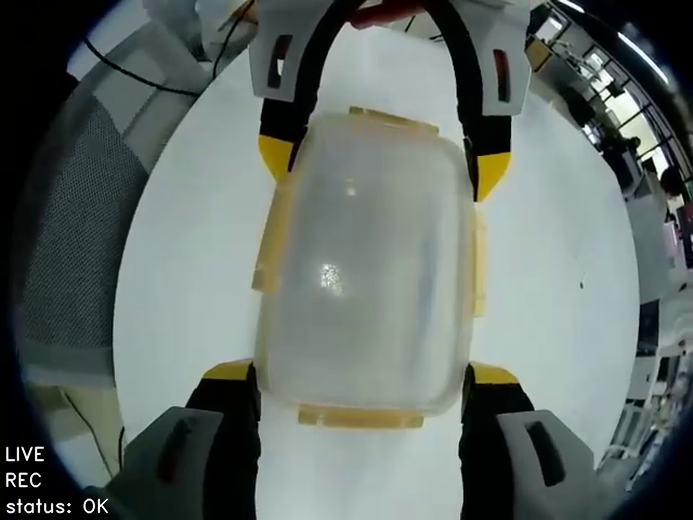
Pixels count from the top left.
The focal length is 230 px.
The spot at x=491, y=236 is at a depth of 20cm.
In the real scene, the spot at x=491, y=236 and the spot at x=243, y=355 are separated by 25cm, point to point.
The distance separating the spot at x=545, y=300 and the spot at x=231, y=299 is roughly 33cm.
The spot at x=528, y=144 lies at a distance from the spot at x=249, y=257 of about 42cm.
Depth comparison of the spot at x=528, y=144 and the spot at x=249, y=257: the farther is the spot at x=528, y=144.
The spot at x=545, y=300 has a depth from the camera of 20cm.
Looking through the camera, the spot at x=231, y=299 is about 16cm away.
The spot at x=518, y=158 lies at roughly 24cm from the camera.
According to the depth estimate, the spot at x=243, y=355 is 16cm from the camera.
